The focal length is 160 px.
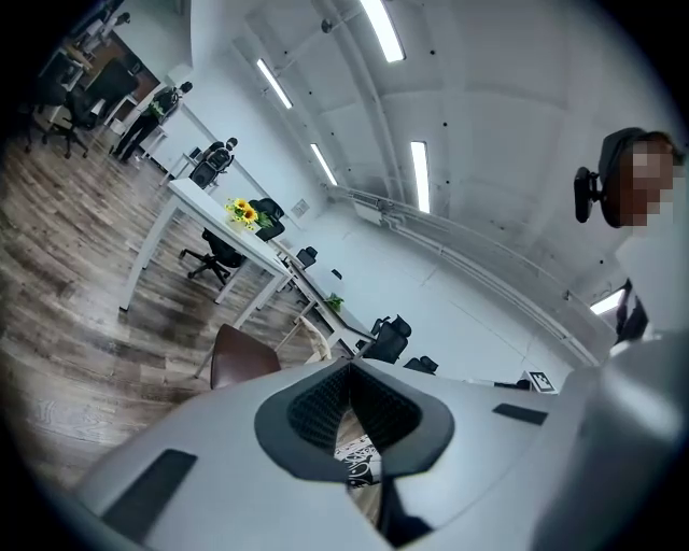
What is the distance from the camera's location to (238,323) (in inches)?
41.62

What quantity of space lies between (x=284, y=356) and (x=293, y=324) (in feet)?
2.97

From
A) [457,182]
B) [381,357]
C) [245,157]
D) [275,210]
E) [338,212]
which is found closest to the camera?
[275,210]

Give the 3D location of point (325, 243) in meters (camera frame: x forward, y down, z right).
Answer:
(4.925, -1.054, -0.652)

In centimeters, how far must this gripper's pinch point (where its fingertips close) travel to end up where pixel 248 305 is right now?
121.1

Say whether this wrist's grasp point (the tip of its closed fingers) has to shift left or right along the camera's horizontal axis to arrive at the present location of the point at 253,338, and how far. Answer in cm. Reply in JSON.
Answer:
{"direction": "left", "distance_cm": 51.2}

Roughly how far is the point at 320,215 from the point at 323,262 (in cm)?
229.7

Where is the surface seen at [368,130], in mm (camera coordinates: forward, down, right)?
(2603, -2961, 437)

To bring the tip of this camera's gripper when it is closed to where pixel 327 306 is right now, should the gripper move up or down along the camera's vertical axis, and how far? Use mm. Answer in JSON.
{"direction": "down", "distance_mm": 192}

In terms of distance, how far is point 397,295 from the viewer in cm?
333.8

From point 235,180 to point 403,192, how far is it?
4284 millimetres

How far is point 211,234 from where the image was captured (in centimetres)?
130.4

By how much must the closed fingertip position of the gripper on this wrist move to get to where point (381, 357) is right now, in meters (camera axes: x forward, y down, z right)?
(1.537, 0.814, 0.368)

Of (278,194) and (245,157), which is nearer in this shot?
(245,157)

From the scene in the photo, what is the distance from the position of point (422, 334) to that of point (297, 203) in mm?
5134

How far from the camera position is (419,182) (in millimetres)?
2108

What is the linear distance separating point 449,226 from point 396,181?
1.56m

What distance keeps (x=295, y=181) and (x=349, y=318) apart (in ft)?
15.66

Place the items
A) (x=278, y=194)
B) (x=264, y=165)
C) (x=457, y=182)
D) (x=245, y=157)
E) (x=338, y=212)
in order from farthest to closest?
(x=338, y=212) → (x=278, y=194) → (x=264, y=165) → (x=245, y=157) → (x=457, y=182)

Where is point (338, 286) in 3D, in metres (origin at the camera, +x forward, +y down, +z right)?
(3.968, 0.217, -0.203)

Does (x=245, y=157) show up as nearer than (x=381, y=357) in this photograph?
No

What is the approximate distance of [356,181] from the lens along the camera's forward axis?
432.1 centimetres

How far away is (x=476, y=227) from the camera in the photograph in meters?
2.82

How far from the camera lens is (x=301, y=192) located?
4874 mm

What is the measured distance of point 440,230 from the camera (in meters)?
3.38

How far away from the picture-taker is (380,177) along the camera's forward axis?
353.8 centimetres

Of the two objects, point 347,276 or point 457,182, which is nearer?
point 457,182
